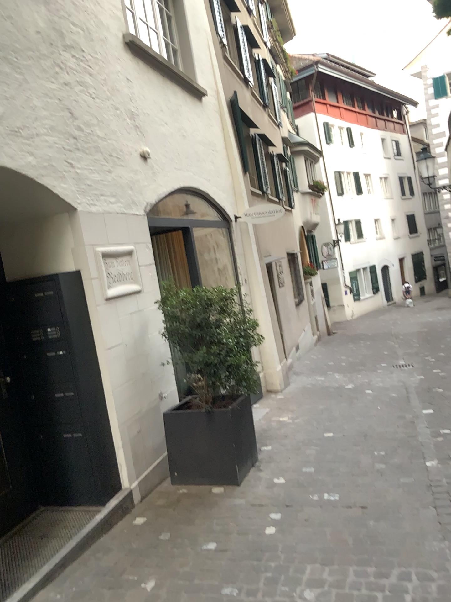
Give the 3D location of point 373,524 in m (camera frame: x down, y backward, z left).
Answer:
(1.38, -3.06, -0.90)

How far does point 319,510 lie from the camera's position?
10.9ft

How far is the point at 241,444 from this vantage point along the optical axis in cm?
418

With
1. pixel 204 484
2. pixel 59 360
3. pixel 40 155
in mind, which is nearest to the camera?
pixel 40 155

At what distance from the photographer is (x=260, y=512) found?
3.41 metres

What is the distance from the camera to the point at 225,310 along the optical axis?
4.13 meters

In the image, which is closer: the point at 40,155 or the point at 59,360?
the point at 40,155

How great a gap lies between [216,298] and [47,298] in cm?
130

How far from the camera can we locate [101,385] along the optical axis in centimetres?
370

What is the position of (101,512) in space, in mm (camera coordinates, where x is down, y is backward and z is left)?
(1482, -3479, 872)

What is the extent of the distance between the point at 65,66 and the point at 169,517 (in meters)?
3.35

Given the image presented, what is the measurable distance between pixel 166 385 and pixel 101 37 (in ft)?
10.2

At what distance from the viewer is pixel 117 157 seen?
4305 mm

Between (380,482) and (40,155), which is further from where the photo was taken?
(380,482)

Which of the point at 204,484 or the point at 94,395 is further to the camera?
the point at 204,484

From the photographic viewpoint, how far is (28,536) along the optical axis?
332cm

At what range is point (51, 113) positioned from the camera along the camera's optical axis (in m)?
3.46

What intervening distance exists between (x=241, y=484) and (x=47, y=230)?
2458 mm

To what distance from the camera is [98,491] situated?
363 centimetres

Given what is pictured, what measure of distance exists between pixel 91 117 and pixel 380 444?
370cm

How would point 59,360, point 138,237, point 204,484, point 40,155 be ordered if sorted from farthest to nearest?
1. point 138,237
2. point 204,484
3. point 59,360
4. point 40,155

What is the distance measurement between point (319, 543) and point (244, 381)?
143cm

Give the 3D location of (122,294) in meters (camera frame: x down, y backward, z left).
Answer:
(-0.04, -4.13, 0.86)
